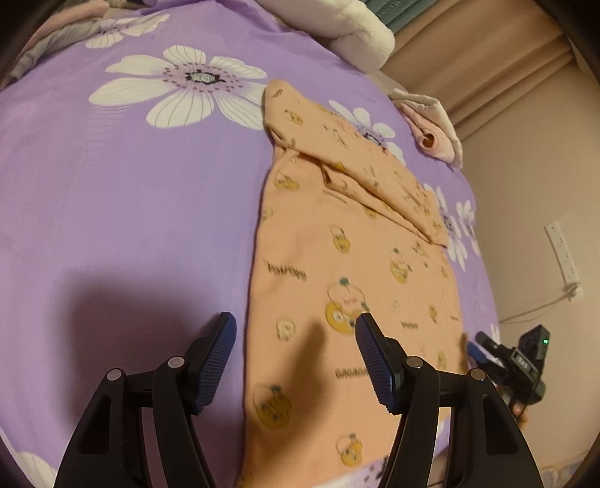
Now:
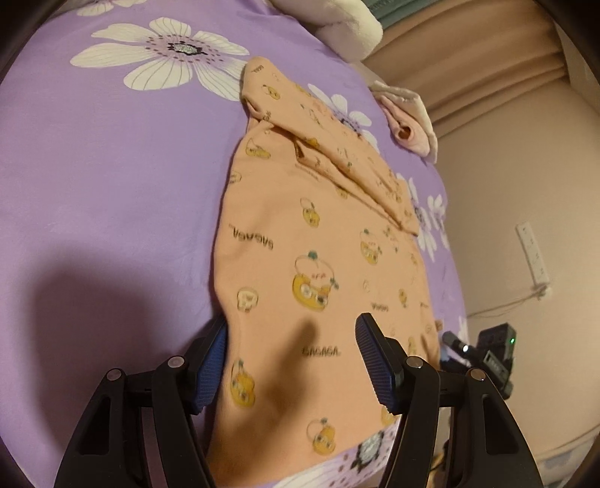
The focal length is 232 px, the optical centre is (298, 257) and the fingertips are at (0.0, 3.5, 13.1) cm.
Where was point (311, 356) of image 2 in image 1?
[344, 377]
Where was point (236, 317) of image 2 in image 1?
[274, 345]
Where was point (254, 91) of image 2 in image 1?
[276, 118]
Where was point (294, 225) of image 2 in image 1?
[325, 254]
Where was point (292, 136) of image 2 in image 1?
[318, 161]
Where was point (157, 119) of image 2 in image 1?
[184, 158]
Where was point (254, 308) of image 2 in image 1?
[292, 337]
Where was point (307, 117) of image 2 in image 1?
[331, 139]
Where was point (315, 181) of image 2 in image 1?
[344, 206]
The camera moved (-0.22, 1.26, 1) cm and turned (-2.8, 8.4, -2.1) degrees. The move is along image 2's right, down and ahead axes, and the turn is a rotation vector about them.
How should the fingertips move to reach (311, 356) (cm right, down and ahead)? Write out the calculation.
In image 1: (344, 377)
Lens distortion: too large to triangulate
Depth: about 13.5 cm
Right of the camera: about 0.8 cm
Down from the camera: about 6.2 cm
From the fingertips = (right, down, depth) - fingertips = (0.8, 6.2, 13.5) - (0.0, 3.5, 13.1) = (0.8, 2.7, 0.4) cm
Between the fingers? no
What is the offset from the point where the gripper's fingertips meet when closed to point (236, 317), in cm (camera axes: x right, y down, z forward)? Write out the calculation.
In image 1: (274, 345)
Lens distortion: too large to triangulate
Depth: about 11.1 cm
Right of the camera: about -3.2 cm
Down from the camera: about 3.0 cm
From the fingertips = (right, down, depth) - fingertips = (-3.2, 3.0, 11.1) - (0.0, 3.5, 13.1) = (-3.2, -0.5, -2.0) cm
Between the fingers? maybe
